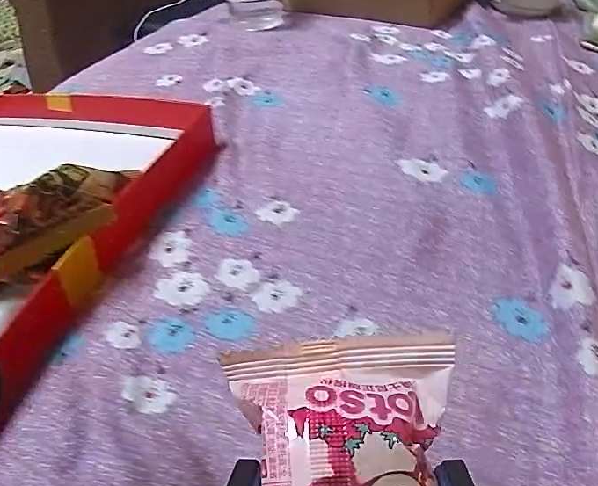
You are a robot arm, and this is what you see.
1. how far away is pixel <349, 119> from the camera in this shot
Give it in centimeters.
34.8
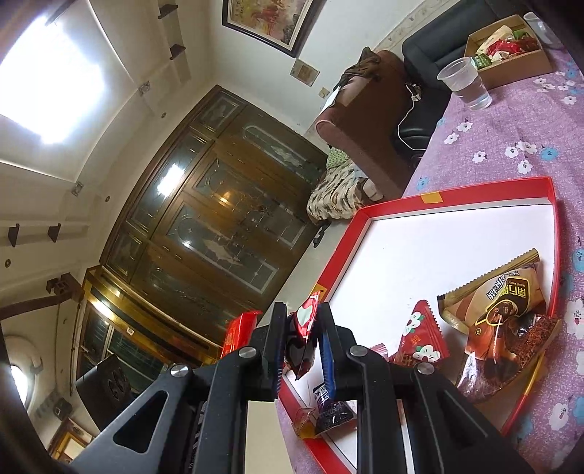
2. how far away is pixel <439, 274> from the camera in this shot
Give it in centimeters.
17.1
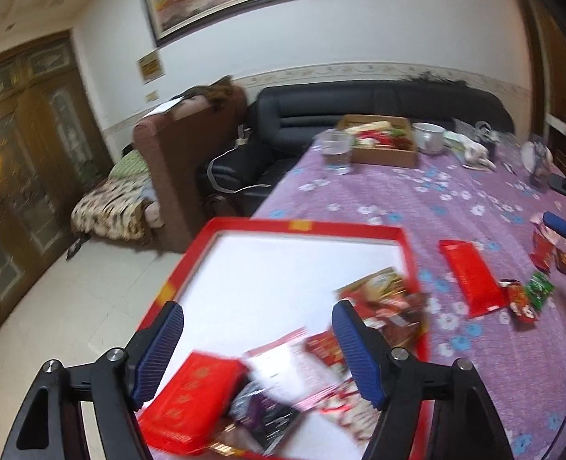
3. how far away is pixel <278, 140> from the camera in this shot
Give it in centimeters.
154.9
